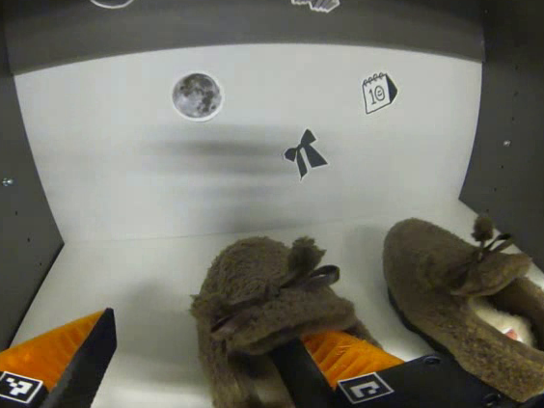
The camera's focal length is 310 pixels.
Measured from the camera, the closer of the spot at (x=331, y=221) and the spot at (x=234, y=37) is the spot at (x=234, y=37).
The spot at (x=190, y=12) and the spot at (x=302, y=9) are 9.2 centimetres apart.
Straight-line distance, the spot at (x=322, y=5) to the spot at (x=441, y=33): 14.7 centimetres.
